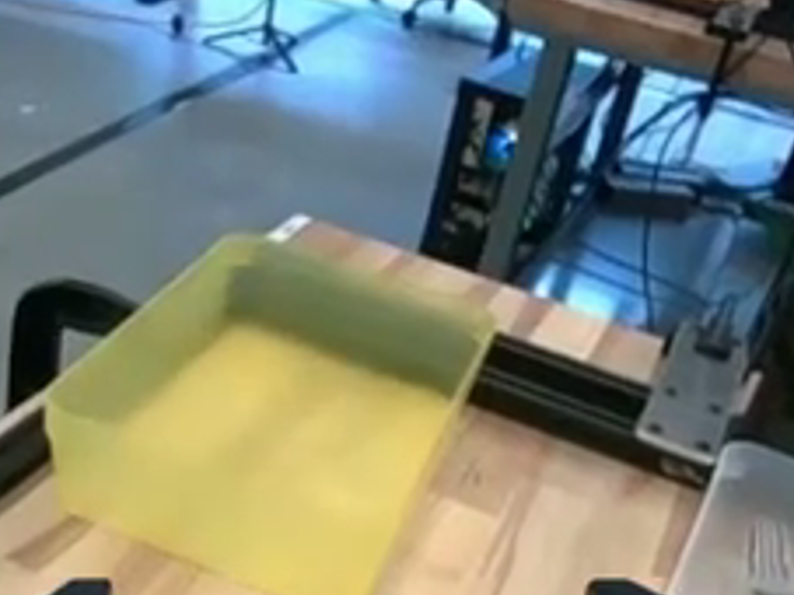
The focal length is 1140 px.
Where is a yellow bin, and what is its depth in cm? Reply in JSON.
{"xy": [253, 411], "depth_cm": 69.0}
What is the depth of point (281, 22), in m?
4.290
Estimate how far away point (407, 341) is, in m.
0.739
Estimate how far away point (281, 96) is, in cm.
366.7
